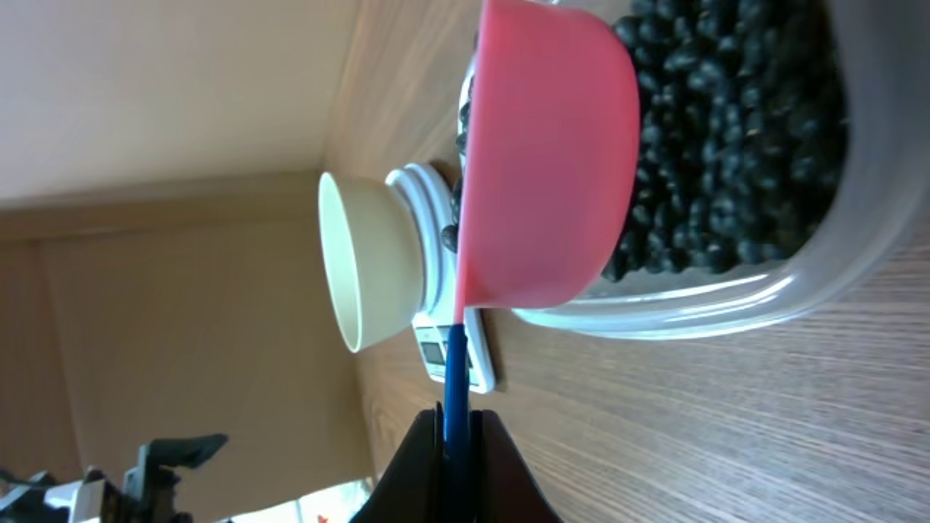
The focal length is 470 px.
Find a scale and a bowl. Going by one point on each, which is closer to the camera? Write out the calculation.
Scale: pixel (422, 188), depth ≈ 41.3 cm
Bowl: pixel (372, 260), depth ≈ 36.9 cm
Comparison: 36.9 < 41.3
Closer: bowl
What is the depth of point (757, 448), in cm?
18.6
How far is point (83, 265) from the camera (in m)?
0.999
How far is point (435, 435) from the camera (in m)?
0.080
